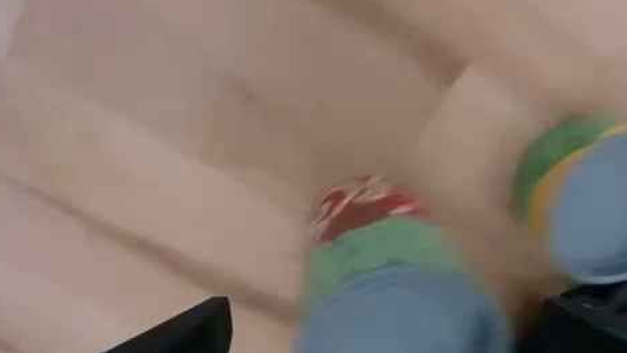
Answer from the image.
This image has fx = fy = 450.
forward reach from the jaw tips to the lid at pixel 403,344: 2.8 centimeters
